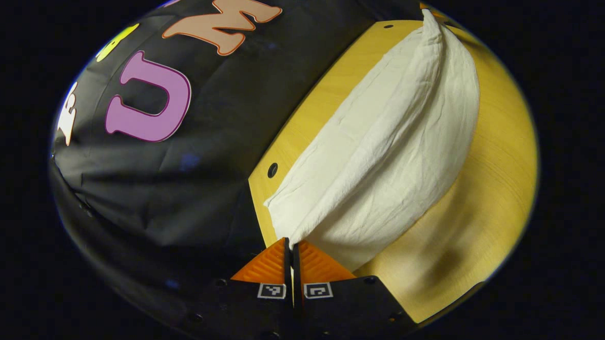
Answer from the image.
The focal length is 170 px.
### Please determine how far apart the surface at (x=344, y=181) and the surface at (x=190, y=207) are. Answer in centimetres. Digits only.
61.1

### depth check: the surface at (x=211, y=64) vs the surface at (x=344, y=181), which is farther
surface at (x=211, y=64)

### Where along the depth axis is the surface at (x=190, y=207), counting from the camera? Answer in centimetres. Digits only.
50.6

